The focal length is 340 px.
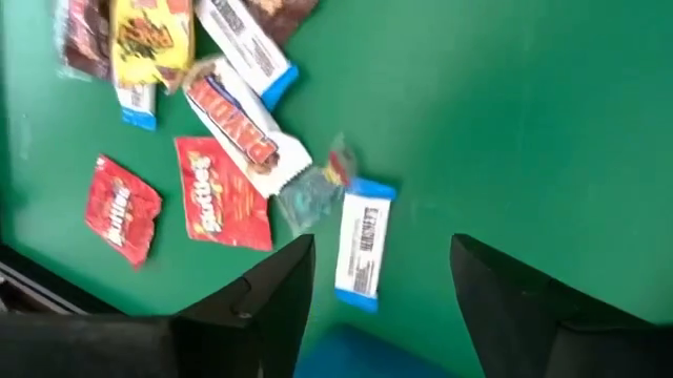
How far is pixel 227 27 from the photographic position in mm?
214

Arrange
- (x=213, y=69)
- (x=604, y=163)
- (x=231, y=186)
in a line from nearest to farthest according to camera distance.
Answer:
1. (x=604, y=163)
2. (x=213, y=69)
3. (x=231, y=186)

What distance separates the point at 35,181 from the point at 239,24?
0.920ft

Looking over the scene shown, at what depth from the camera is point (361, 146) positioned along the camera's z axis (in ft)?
0.71

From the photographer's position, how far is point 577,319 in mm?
57

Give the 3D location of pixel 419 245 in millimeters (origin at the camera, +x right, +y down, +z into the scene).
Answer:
(52, 35, 223)

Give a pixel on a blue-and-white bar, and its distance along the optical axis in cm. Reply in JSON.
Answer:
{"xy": [362, 247], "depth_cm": 22.9}

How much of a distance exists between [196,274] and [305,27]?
21.9 cm

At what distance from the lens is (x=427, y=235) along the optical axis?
0.721 feet

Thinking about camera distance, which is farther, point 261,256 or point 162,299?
point 162,299

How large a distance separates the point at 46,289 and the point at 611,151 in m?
0.50

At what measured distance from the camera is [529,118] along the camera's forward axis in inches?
7.22

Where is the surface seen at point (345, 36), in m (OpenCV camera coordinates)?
(0.004, -0.093, 0.202)

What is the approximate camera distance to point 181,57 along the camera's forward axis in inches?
8.74

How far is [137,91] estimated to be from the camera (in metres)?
0.25

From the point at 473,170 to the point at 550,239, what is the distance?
0.06m

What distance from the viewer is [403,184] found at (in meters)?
0.21

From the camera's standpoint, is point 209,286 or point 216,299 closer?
point 216,299
